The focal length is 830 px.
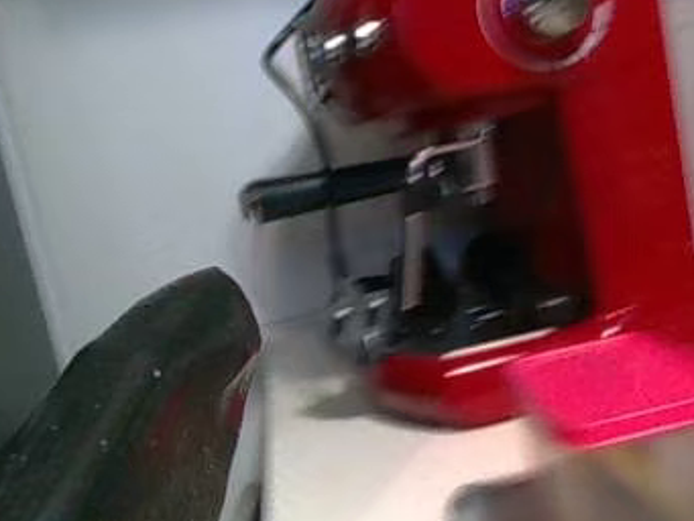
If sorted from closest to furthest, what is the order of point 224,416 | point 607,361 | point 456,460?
point 224,416
point 607,361
point 456,460

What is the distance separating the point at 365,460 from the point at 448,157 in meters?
0.203

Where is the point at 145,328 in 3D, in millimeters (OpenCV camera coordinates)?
(-19, 7, 84)

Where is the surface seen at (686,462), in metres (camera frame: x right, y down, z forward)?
(0.109, 0.065, 0.255)

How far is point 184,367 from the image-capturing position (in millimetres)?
81

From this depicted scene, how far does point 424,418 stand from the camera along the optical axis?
1.601 feet

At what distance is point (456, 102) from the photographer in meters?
0.465

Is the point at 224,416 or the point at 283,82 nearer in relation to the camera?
the point at 224,416

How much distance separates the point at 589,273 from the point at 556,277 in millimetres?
46

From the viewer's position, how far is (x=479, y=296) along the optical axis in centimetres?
59.3

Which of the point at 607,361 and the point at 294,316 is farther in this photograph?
the point at 294,316

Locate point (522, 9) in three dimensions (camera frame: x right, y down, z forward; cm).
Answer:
(9.6, -13.8, 44.5)

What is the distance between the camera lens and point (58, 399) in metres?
0.074

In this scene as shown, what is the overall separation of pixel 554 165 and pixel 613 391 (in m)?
0.239

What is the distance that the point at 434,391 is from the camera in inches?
18.59

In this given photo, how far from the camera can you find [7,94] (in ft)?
2.173

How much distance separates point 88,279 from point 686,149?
45.1cm

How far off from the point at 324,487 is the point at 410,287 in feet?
0.405

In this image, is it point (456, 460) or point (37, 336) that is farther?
point (37, 336)

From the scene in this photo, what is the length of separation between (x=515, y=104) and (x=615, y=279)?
0.389ft

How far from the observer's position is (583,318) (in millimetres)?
484

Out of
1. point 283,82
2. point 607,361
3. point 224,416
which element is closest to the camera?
point 224,416

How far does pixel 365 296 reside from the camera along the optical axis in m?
0.518
